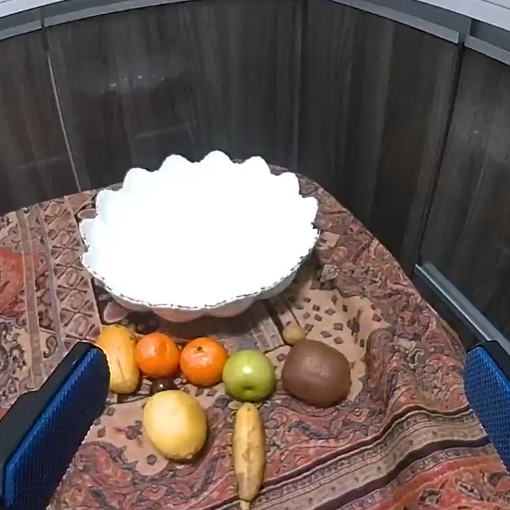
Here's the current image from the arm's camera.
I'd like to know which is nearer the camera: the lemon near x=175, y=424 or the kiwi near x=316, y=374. lemon
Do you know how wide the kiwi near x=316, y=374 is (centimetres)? 6.4
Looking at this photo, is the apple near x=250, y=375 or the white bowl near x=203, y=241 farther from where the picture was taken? white bowl
